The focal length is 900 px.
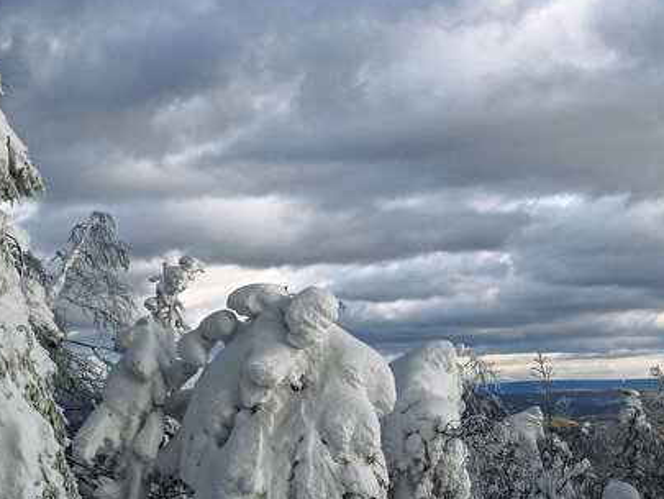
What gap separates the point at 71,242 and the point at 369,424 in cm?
1284

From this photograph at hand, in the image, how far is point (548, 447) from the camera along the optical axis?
20.6 meters

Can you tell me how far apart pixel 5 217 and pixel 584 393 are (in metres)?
22.3

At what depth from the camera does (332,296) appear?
1189cm

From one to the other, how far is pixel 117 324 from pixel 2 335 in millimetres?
12535

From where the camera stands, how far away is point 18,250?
32.1 ft

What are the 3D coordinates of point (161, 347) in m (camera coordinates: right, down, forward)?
(-2.48, 1.46, 13.97)

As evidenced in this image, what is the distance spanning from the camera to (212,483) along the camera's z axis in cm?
1148

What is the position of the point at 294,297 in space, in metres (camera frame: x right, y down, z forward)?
(-0.45, 0.63, 11.98)

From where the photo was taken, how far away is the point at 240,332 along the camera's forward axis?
12.7 m

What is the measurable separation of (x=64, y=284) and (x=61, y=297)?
1.00 feet

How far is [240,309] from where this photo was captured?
12595 millimetres

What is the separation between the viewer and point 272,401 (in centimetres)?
1171

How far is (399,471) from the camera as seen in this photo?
13.9 meters

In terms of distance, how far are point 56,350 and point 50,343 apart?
1.87 m

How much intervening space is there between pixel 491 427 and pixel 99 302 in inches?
374

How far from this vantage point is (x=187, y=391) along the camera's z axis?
14.1 metres

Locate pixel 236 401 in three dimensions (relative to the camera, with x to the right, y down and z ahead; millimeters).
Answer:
(-1185, 1972, 12044)
